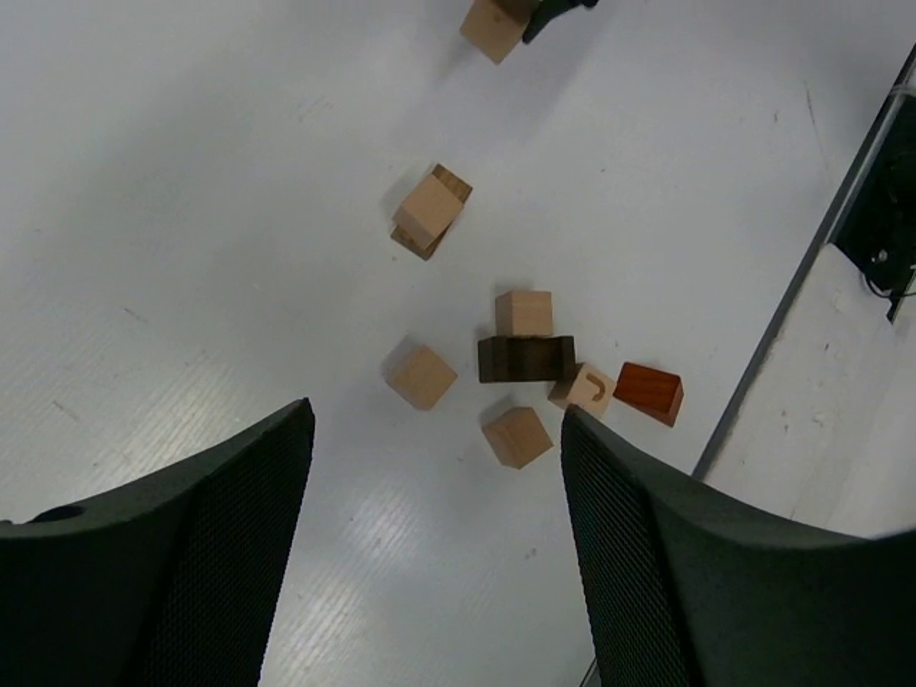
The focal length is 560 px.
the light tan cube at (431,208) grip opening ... 3.6 cm
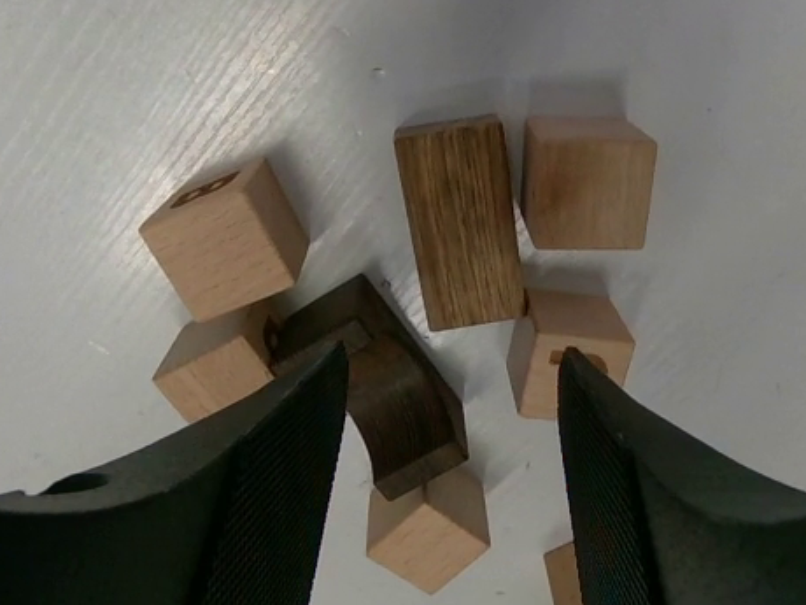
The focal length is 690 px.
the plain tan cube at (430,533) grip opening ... 4.0 cm
